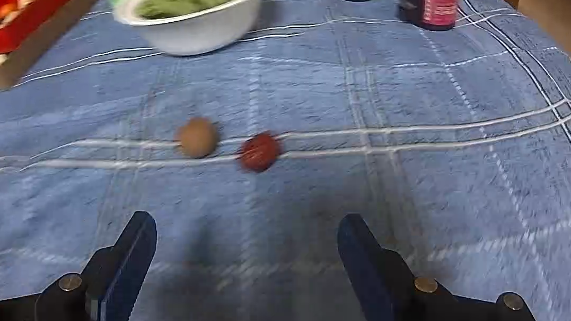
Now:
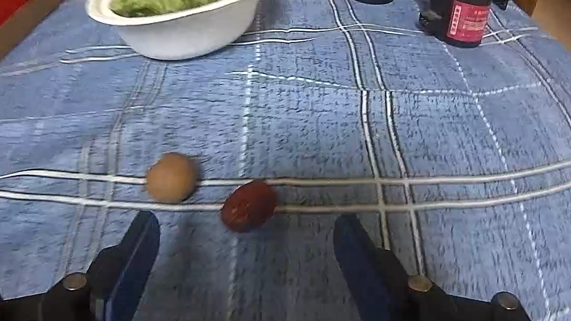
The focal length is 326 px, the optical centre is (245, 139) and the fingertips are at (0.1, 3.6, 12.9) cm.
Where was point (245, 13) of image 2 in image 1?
[247, 14]
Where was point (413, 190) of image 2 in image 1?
[393, 136]
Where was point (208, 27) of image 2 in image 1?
[217, 26]
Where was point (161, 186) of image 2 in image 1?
[189, 145]
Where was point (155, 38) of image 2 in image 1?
[174, 36]
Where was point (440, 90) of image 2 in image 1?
[415, 64]
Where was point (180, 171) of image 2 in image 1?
[204, 129]
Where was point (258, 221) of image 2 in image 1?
[268, 163]
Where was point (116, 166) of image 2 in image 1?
[150, 133]
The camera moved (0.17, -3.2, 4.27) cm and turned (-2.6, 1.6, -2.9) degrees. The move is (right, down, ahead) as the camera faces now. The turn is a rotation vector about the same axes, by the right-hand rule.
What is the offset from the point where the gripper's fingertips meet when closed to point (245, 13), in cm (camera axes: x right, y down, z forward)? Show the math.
Same point in image 1: (247, 14)
Lens distortion: too large to triangulate
Depth ≈ 22.2 cm
Right of the camera ≈ 0.0 cm
Down from the camera ≈ -9.1 cm
Offset = (right, down, depth) − fingertips = (0.0, -9.1, 22.2) − (0.1, 3.6, 12.9) = (-0.1, -12.7, 9.3) cm
Would the fingertips close on that exact spot? no
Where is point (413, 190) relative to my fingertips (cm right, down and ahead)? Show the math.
Same point in image 1: (393, 136)
Lens distortion: too large to triangulate
Depth ≈ 14.9 cm
Right of the camera ≈ 8.6 cm
Down from the camera ≈ 2.6 cm
Offset = (right, down, depth) − fingertips = (8.6, 2.6, 14.9) − (0.1, 3.6, 12.9) = (8.5, -1.0, 2.0) cm
Would the fingertips close on that exact spot? no
